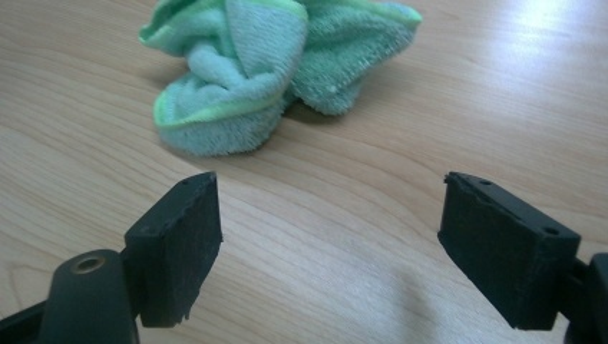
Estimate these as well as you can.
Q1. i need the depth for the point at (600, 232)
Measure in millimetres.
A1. 131

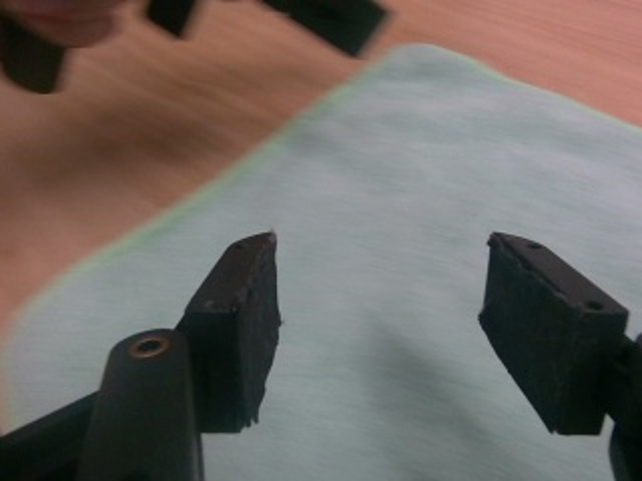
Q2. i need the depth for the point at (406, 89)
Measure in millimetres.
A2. 229

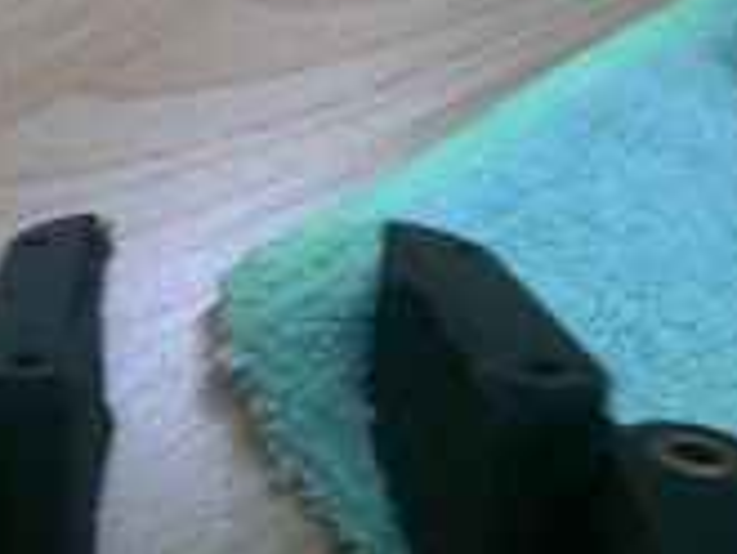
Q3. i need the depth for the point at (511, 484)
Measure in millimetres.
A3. 77

